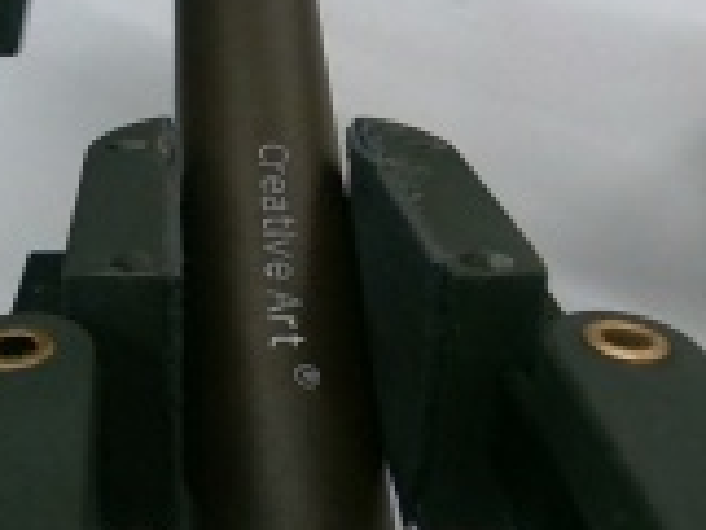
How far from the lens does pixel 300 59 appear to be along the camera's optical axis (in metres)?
0.099

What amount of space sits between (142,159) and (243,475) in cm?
2.9

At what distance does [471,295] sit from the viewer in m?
0.071

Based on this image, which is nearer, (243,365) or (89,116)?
(243,365)

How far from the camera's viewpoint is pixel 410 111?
0.255 m

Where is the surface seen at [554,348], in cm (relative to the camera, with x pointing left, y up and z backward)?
(-1.4, -0.6, -7.0)

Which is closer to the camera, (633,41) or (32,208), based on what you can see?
(32,208)

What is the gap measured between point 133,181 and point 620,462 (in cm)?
4.4

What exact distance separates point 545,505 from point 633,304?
0.146 meters

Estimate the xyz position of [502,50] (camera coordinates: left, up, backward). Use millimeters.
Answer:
(-40, 59, -268)

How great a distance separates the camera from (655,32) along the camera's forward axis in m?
0.266

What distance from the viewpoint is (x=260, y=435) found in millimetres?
75

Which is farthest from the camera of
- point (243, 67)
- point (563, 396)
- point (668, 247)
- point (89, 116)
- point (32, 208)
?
point (89, 116)

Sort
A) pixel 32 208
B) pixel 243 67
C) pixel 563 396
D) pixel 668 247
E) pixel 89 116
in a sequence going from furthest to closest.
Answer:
1. pixel 89 116
2. pixel 32 208
3. pixel 668 247
4. pixel 243 67
5. pixel 563 396

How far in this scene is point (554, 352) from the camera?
7.0 cm

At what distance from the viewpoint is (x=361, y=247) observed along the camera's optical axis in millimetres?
86

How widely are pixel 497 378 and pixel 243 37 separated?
1.82 inches

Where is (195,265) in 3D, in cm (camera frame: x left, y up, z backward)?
(1.4, 0.0, -8.4)

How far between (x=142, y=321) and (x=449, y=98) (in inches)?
7.86

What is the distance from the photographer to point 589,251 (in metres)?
0.220

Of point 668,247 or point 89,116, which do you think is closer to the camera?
point 668,247

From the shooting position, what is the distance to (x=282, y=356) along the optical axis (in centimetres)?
7.8
